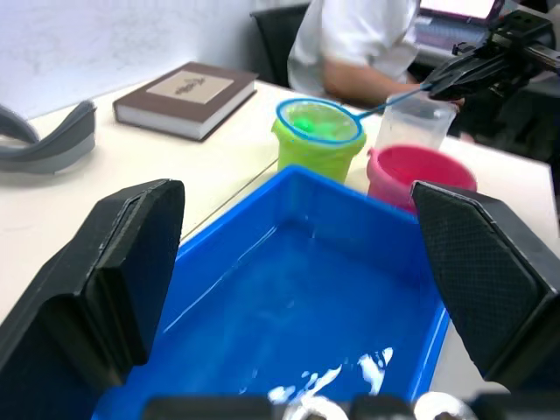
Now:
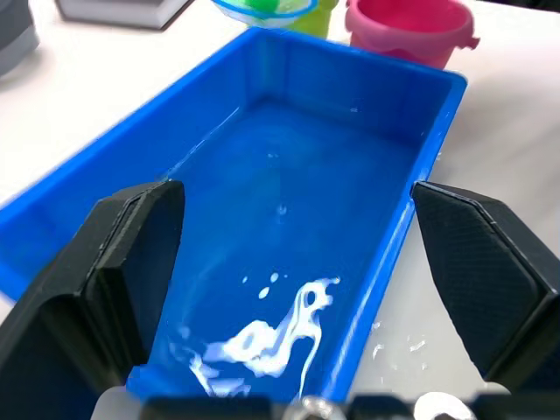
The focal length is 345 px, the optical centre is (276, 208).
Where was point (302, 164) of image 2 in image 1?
[317, 292]
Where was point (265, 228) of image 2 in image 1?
[281, 354]
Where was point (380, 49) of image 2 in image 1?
[393, 200]
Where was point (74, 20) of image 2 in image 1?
[126, 123]
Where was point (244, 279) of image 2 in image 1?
hidden
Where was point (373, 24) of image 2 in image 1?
[389, 176]
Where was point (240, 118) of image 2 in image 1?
[265, 239]
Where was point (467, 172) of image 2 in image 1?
hidden
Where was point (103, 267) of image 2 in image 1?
on the gripper
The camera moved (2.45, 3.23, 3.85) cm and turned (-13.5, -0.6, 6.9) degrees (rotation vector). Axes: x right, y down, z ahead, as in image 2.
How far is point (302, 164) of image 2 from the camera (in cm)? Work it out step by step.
In image 1: (317, 292)
Lens distortion: small
Without the rotation = (317, 292) rotated by (13.5, 0.6, -6.9) degrees = (324, 204)
Parallax in y = 204 - 164 = 40 px
Pixels from centre = 204 - 208 = -4 px
Depth = (focal length · move down - pixels from centre · move ahead) / parallax = (345 · 3.23 - (-4) · 3.85) / 40 = (1114.35 - (-15.4)) / 40 = 1129.75 / 40 = 28.2 cm
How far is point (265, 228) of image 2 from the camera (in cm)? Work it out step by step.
In image 1: (281, 354)
Lens distortion: small
Without the rotation = (281, 354) rotated by (13.5, 0.6, -6.9) degrees = (296, 264)
Parallax in y = 264 - 228 = 36 px
Pixels from centre = 264 - 208 = 56 px
Depth = (focal length · move down - pixels from centre · move ahead) / parallax = (345 · 3.23 - 56 · 3.85) / 36 = (1114.35 - 215.6) / 36 = 898.75 / 36 = 25.0 cm
